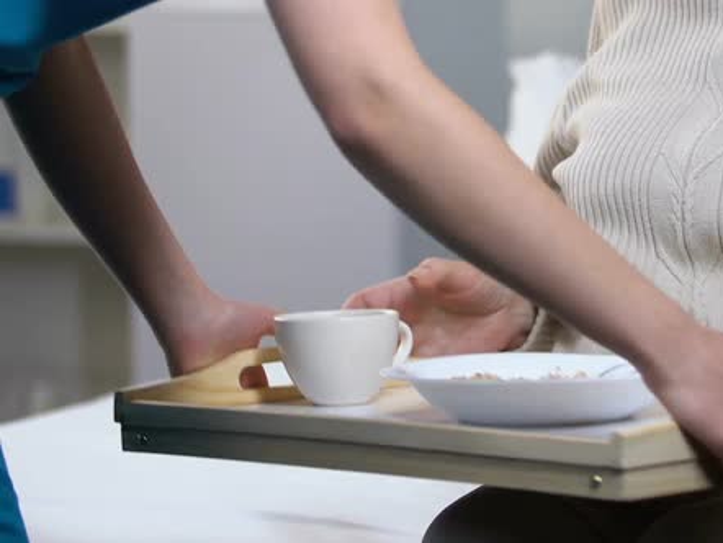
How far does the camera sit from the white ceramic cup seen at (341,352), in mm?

roughly 1688 mm

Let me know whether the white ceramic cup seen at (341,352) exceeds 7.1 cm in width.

yes

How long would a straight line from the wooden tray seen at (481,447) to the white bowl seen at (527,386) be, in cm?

roughly 5.2 cm

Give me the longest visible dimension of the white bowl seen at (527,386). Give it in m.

roughly 0.183 m

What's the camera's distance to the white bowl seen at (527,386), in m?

roughly 1.510 m

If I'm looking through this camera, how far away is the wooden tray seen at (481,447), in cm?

roughly 149.5 cm

